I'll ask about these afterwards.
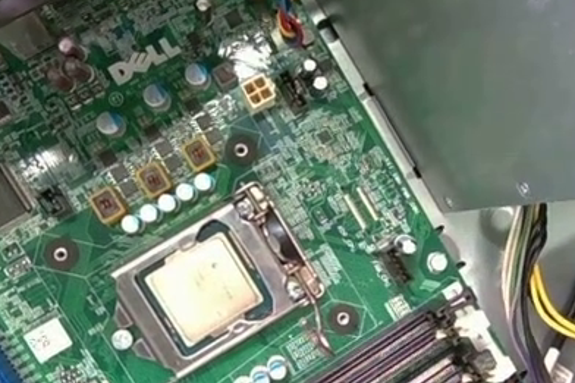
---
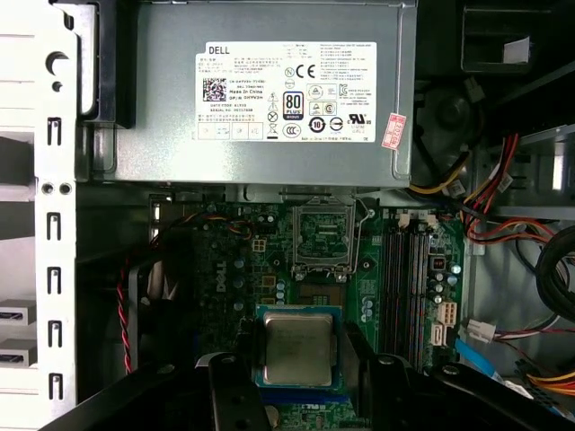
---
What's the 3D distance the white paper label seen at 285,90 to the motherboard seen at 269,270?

Around 17.5 centimeters

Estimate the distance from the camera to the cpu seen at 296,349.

Around 15.9 centimeters

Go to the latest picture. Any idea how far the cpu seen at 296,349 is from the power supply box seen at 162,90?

Around 12.8 centimeters

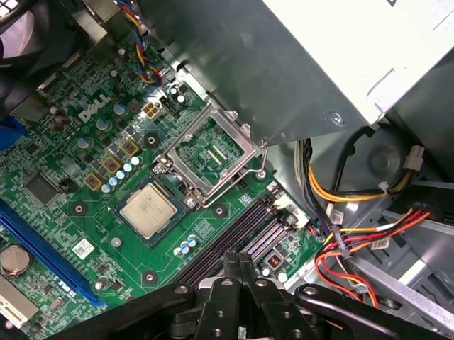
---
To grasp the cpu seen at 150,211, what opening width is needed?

Around 3.4 centimeters

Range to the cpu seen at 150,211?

Around 20.8 centimeters

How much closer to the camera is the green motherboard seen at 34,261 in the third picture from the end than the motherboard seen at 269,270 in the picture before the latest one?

9.1 centimeters

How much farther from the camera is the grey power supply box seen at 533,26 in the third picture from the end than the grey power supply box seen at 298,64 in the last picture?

3.7 centimeters

